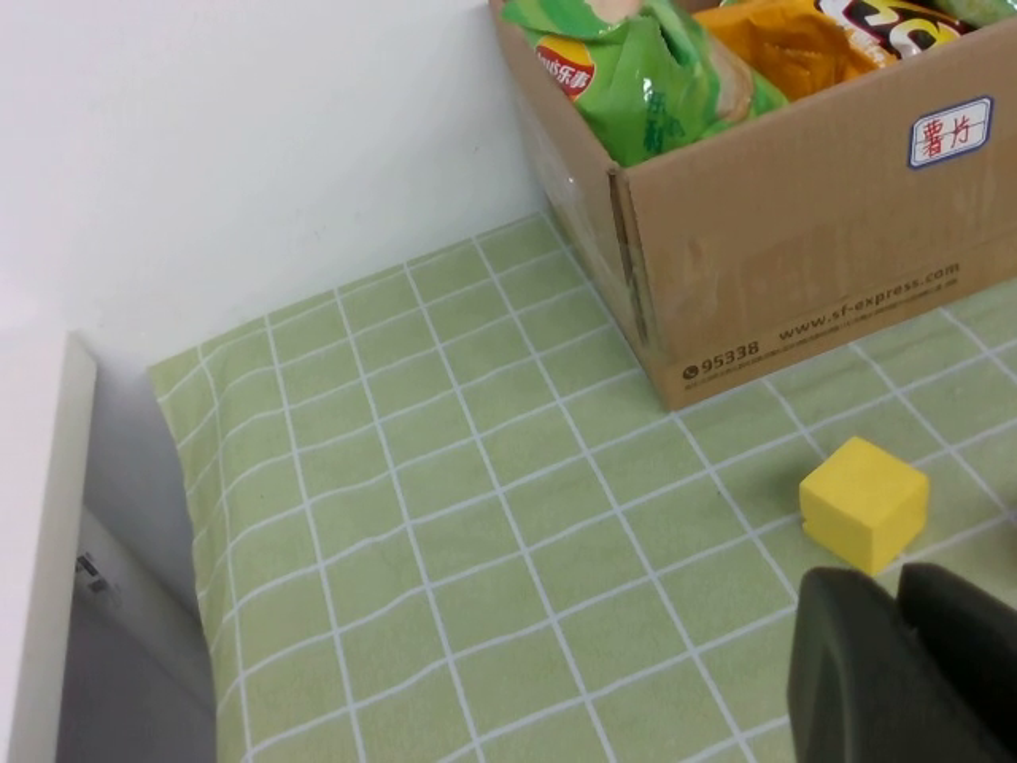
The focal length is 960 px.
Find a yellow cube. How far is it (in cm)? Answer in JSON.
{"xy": [863, 499], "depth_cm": 39.3}
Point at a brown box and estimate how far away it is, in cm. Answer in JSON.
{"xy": [757, 247], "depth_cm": 42.6}
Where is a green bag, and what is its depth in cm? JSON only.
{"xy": [655, 86], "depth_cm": 39.7}
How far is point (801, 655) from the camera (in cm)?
11.0
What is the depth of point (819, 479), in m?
0.405
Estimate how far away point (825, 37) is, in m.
0.447
